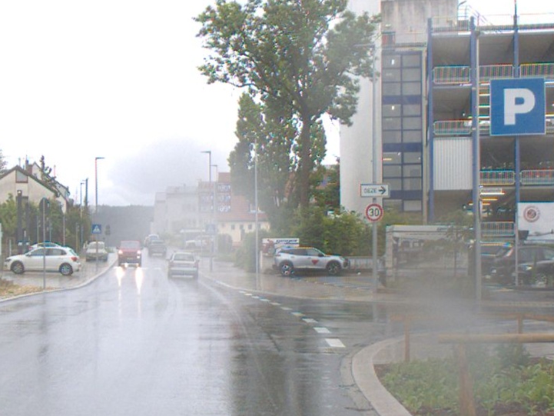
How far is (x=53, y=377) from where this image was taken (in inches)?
585

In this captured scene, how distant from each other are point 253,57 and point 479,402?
2488 inches

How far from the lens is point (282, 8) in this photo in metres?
71.9

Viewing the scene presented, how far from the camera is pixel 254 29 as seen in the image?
7451 cm

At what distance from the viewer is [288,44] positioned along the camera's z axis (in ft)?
237

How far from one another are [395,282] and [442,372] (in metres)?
28.0

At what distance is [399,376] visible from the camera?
14.5m

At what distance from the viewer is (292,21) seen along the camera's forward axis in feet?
243

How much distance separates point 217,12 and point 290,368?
39912 millimetres

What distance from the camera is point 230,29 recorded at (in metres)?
73.8

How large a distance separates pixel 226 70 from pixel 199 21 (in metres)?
3.95

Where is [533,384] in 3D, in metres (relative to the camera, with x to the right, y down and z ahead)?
(2.64, 1.74, 13.00)

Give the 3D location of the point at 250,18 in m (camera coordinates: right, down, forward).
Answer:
(-1.62, -10.76, 74.18)

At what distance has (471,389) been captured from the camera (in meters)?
12.4

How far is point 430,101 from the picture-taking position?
7824 centimetres

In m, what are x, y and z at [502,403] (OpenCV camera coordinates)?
(2.12, 1.76, 11.86)
